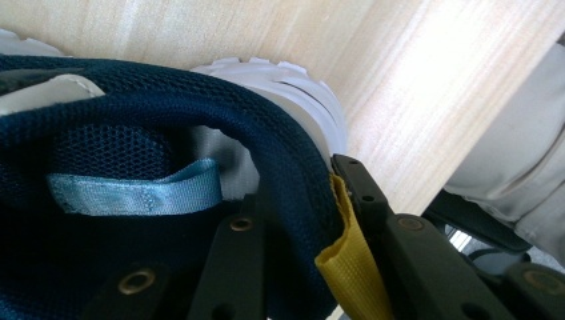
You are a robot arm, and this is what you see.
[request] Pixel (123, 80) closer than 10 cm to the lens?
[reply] yes
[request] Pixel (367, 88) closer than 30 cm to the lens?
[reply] yes
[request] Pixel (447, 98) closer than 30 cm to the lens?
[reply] yes
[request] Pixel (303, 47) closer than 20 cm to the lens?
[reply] yes
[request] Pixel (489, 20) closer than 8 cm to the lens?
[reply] no
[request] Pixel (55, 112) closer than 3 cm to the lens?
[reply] no
